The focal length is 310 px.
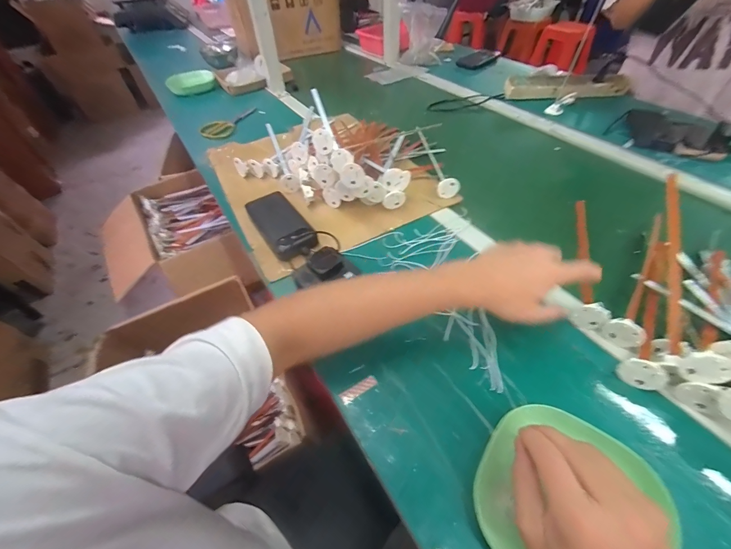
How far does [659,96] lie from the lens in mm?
894

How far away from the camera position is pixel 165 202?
1454mm

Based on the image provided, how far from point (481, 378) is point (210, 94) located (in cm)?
118.0

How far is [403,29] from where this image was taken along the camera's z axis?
1119mm

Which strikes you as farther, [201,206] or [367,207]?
[201,206]

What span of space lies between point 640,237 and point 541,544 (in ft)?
1.666

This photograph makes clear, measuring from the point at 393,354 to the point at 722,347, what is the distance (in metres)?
0.344

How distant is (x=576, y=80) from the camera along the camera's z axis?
0.850m

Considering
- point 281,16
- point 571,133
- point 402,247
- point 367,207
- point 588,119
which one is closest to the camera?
point 402,247

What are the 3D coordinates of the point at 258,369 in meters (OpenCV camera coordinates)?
(-0.093, 0.082, 0.272)

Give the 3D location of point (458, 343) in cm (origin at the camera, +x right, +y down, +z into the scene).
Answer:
(11.6, 8.7, 39.2)

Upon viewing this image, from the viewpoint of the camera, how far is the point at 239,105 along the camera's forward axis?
3.419 ft

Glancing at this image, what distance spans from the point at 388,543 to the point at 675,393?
782mm

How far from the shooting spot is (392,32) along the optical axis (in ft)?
3.724

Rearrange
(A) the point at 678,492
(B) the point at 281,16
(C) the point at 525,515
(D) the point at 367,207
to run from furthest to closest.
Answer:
1. (B) the point at 281,16
2. (D) the point at 367,207
3. (A) the point at 678,492
4. (C) the point at 525,515

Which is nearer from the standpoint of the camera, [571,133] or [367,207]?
[367,207]

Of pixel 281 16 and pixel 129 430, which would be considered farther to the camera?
pixel 281 16

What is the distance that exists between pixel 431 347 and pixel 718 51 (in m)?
1.039

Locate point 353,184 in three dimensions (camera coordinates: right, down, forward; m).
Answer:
(-0.018, -0.144, 0.503)

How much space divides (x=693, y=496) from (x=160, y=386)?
46.4 centimetres

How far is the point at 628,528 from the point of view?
7.29 inches

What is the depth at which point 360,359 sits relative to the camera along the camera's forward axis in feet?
1.275

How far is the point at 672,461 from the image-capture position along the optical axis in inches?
11.93
